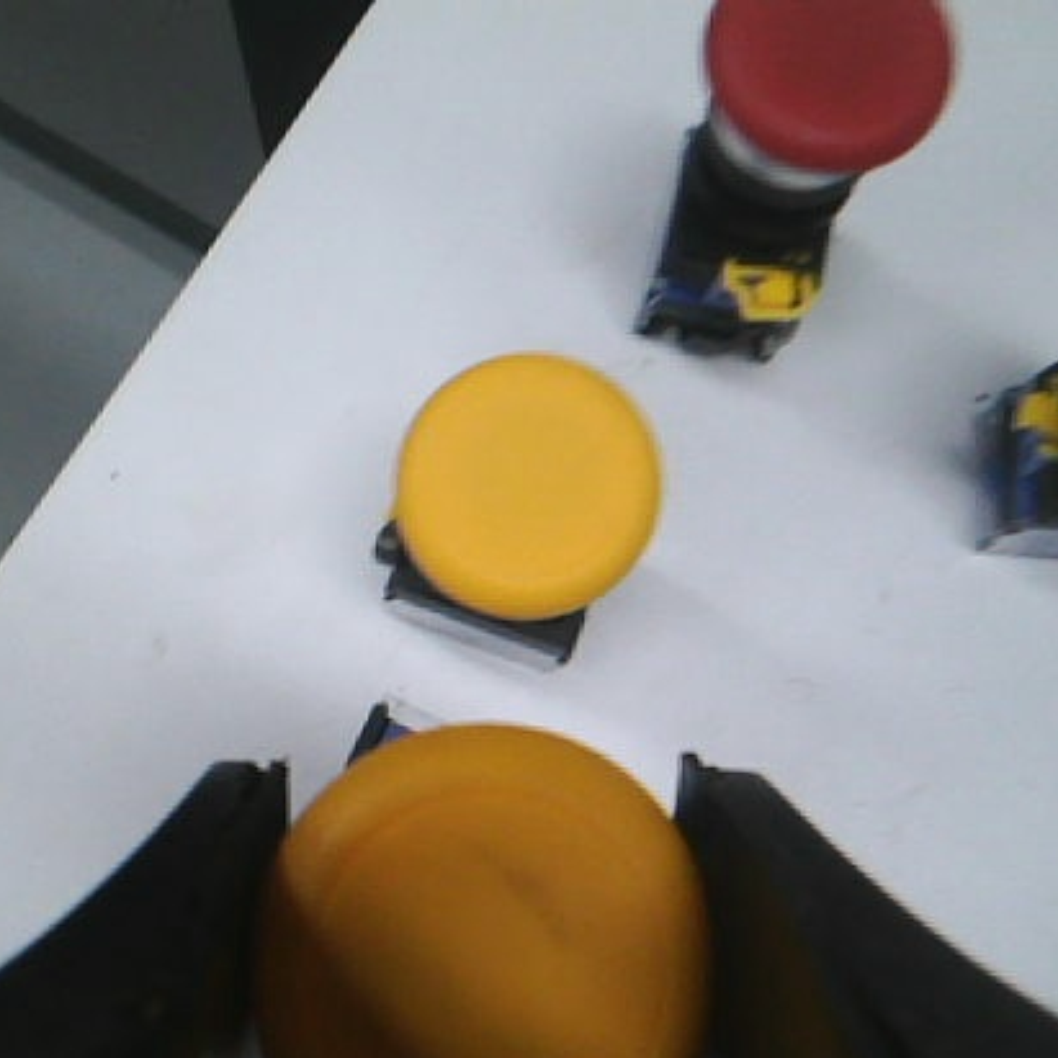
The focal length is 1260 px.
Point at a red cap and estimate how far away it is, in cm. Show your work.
Pixel: (827, 83)
Edge pixels: (711, 86), (948, 86)
Size in pixels = 948 - 711 = 237 px
Real size ≈ 3.5 cm
Distance = focal length * real size / size in pixels = 1260 * 3.5 / 237 = 18.6 cm
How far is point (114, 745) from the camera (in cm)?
24.2
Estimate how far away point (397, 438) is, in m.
0.256
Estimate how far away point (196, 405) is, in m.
0.255
